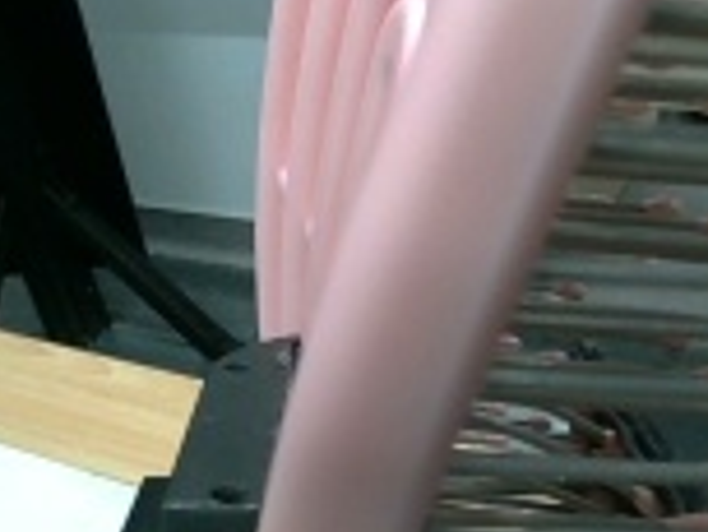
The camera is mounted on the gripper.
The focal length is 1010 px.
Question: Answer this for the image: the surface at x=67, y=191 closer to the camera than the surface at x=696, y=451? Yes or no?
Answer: no

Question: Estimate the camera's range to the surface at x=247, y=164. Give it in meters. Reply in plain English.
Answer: Relative to the camera, the surface at x=247, y=164 sits at a depth of 1.71 m.

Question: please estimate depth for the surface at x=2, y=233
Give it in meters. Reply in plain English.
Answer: The surface at x=2, y=233 is at a depth of 1.60 m.

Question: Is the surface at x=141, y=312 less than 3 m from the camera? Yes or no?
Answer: yes

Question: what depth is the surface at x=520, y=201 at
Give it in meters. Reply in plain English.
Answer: The range from the camera to the surface at x=520, y=201 is 0.05 m.

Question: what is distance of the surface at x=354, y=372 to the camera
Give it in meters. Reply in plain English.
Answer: The distance between the lens and the surface at x=354, y=372 is 0.05 m.

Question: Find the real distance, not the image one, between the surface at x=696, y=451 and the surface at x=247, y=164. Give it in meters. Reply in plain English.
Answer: Taking depth into account, the surface at x=696, y=451 and the surface at x=247, y=164 are 1.65 m apart.

